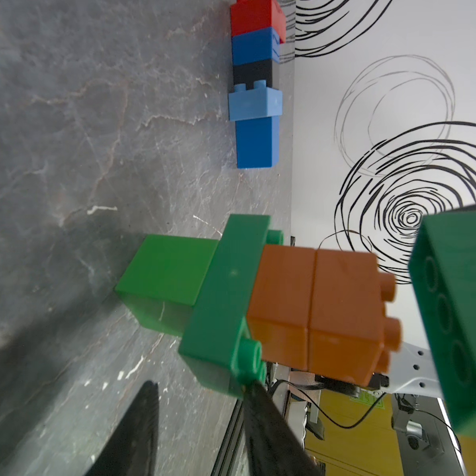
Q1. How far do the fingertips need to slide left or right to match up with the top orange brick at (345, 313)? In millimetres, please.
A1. Right by 44 millimetres

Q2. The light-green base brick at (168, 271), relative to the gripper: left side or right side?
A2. Left

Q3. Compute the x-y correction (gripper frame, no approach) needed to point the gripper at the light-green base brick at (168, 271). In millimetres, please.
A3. Left by 13 millimetres / up by 27 millimetres

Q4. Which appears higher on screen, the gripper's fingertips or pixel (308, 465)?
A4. The gripper's fingertips

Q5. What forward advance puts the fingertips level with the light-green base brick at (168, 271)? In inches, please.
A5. 1.2 inches

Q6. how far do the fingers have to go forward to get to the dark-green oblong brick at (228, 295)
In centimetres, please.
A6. 1.4 centimetres

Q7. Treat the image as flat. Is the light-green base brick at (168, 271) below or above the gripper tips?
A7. Above

